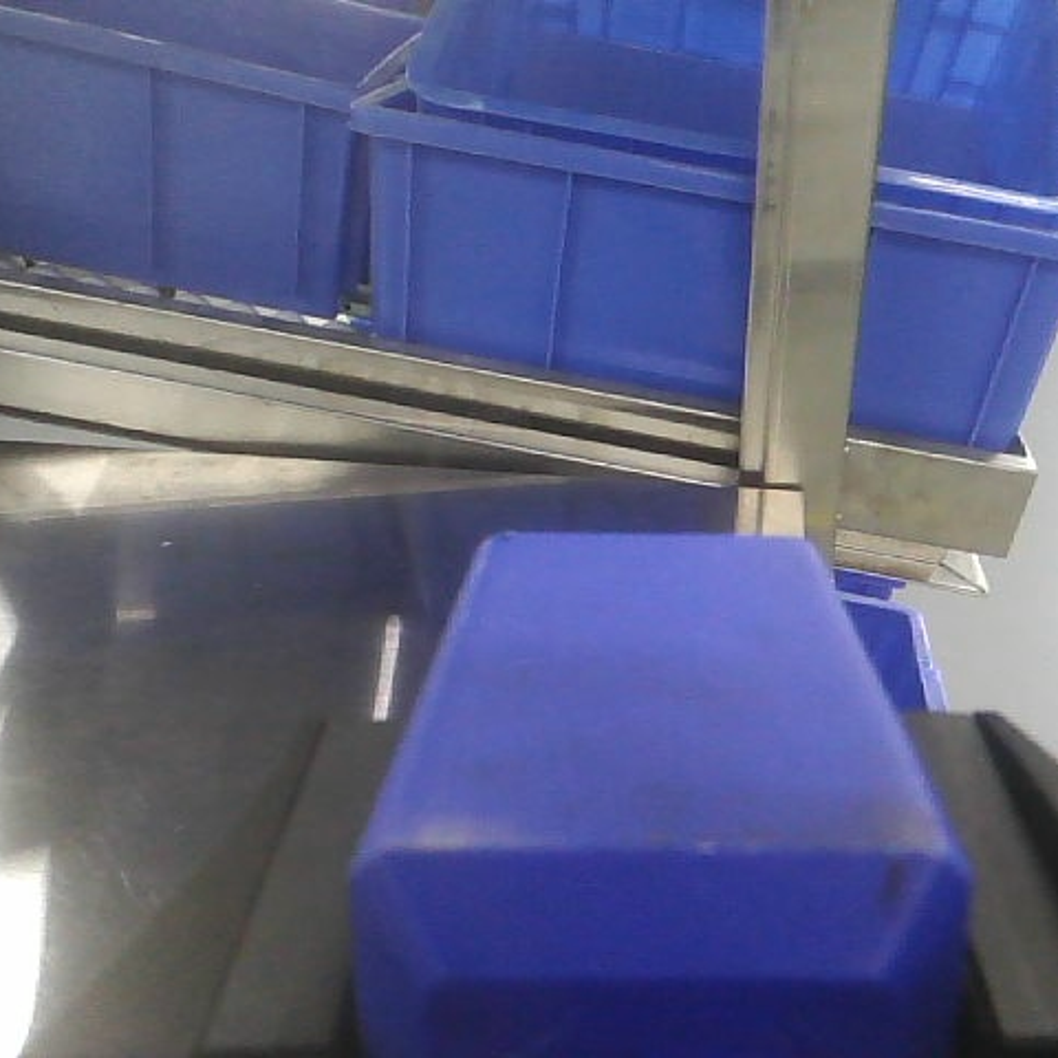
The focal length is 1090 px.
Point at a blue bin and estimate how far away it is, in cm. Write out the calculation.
Pixel: (657, 838)
Endpoints: (380, 796), (933, 796)
Apparent size = 933 - 380 = 553 px
Real size ≈ 3.9 cm
Distance = focal length * real size / apparent size = 1090 * 3.9 / 553 = 7.7 cm
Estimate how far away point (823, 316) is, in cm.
62.3
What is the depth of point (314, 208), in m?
0.76
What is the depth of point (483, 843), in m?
0.07
